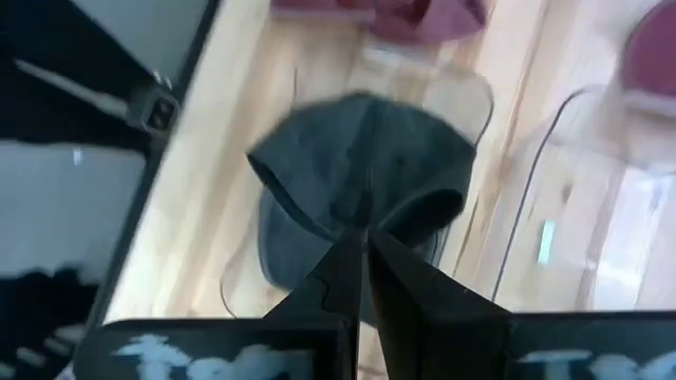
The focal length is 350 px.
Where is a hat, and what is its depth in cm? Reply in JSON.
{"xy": [357, 146], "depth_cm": 32.5}
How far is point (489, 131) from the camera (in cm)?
37.5
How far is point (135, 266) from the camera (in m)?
0.408
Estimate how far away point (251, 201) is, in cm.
39.9
